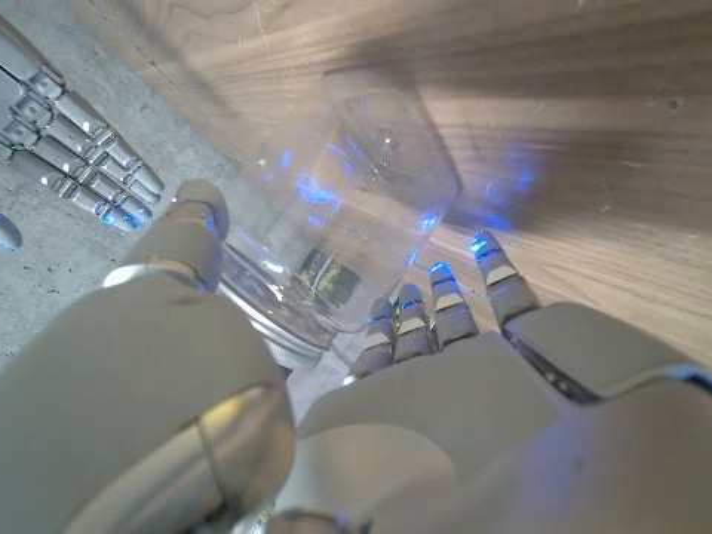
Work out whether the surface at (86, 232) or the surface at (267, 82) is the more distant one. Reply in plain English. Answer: The surface at (86, 232), I'd say.
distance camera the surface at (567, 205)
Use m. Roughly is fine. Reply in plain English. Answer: Roughly 0.14 m from the viewpoint.
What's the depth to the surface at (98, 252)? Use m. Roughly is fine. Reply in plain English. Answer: Roughly 0.75 m.
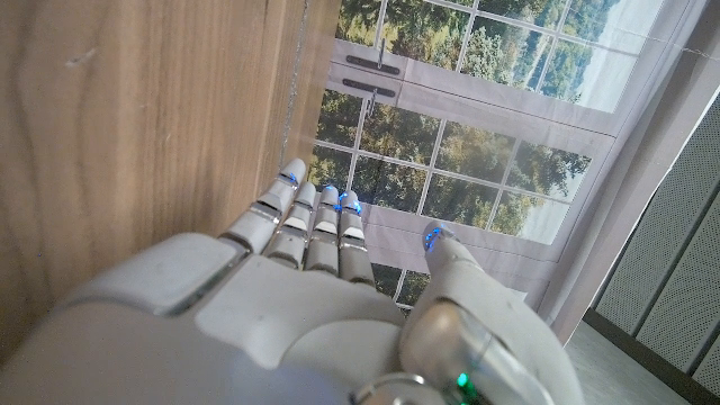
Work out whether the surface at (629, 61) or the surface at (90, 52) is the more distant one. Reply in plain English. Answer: The surface at (629, 61), I'd say.
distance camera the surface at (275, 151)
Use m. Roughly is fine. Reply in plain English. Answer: Roughly 0.34 m from the viewpoint.
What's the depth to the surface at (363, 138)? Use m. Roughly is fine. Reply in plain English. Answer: Roughly 0.62 m.
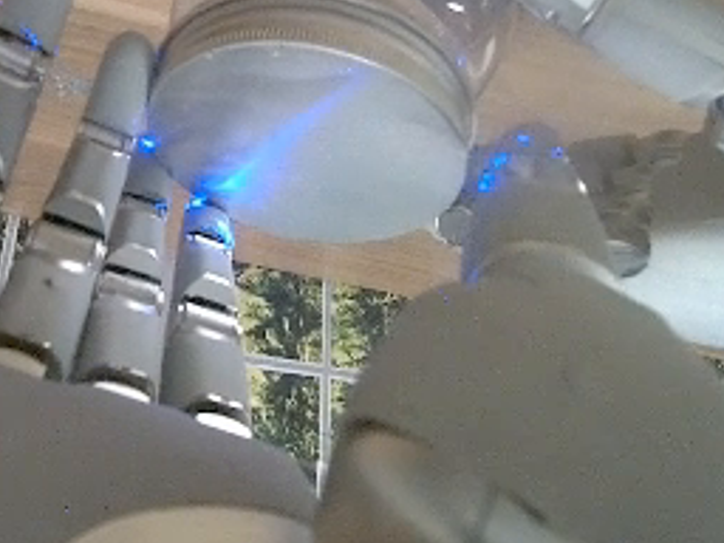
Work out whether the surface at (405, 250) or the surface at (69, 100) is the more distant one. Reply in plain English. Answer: The surface at (405, 250), I'd say.
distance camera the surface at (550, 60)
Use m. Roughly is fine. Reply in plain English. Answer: Roughly 0.33 m from the viewpoint.
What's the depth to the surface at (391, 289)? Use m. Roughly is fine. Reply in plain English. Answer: Roughly 0.62 m.
